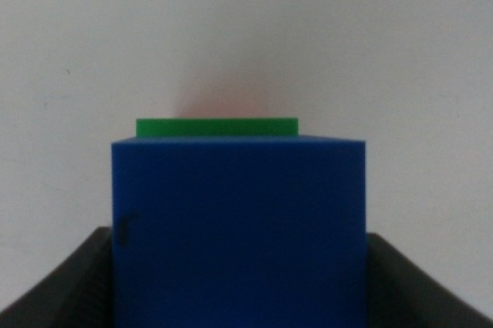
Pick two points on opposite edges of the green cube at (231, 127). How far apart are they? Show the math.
True size ~ 7.9 cm
Edge pixels: (136, 127), (298, 127)
Size in the image = 298 - 136 = 162 px
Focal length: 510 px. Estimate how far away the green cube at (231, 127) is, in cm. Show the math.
Depth = focal length * true size / size in the image = 510 * 7.9 / 162 = 24.9 cm
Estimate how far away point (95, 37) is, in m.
0.254
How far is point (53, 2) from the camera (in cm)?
25.5
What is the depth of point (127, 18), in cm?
25.5
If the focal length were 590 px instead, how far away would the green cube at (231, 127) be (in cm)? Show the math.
Depth = focal length * true size / size in the image = 590 * 7.9 / 162 = 28.8 cm
